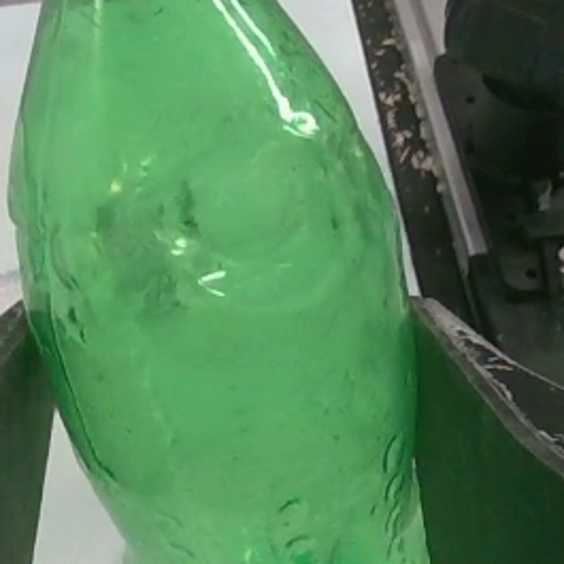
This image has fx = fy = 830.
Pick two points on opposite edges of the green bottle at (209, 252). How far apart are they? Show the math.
Physical span: about 5.5 cm
Edge pixels: (25, 282), (395, 222)
Span in pixels = sqrt((395 - 25)^2 + (282 - 222)^2) = 375 px
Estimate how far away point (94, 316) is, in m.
0.12
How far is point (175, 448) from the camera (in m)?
0.12
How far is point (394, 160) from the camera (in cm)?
53.1
